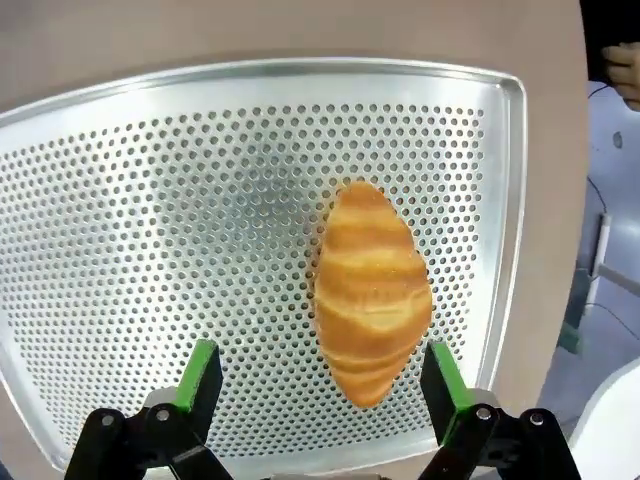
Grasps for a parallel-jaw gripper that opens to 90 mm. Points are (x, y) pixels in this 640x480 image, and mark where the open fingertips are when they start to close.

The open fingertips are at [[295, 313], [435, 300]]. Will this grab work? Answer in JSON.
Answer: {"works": true}

